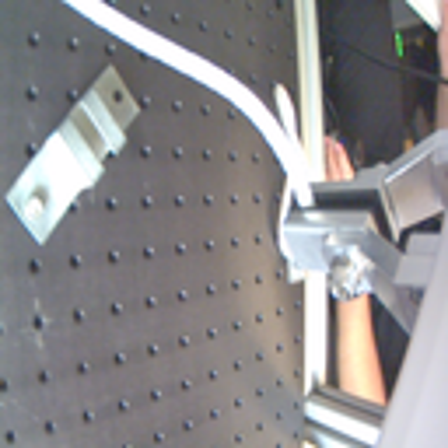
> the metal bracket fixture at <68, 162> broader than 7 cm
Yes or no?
no
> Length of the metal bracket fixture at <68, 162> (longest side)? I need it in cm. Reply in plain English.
Somewhere around 8.5 cm.
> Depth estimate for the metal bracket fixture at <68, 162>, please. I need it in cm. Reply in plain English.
Maybe 18.5 cm.
